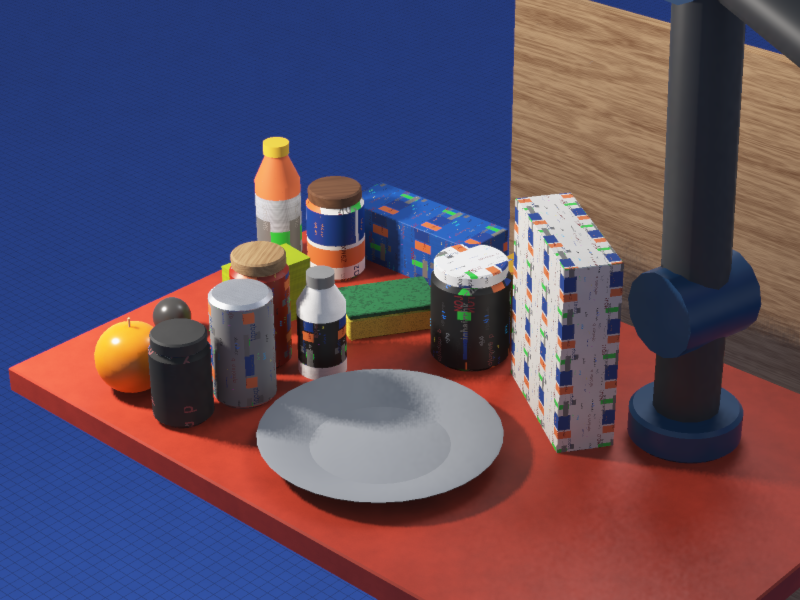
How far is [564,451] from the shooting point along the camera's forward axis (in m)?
1.838

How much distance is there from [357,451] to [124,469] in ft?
4.585

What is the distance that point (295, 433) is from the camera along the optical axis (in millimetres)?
1855

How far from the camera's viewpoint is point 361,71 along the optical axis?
4772 mm

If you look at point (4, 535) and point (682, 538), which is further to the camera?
point (4, 535)

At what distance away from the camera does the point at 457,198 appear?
13.446 feet

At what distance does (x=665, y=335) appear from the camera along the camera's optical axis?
1770 millimetres

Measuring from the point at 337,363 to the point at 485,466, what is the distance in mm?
249

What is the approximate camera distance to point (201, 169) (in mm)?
4241

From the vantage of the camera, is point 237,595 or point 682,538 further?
point 237,595

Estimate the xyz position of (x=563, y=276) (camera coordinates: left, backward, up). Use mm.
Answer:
(-154, -1745, 22)

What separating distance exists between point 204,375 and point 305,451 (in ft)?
0.426

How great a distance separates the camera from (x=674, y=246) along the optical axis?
174.3cm

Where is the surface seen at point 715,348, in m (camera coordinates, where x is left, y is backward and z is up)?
(-0.305, -1.787, -0.047)

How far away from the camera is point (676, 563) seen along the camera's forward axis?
1.677 meters

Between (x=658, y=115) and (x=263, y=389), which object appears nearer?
(x=263, y=389)

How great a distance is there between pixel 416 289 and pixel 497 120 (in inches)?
96.77
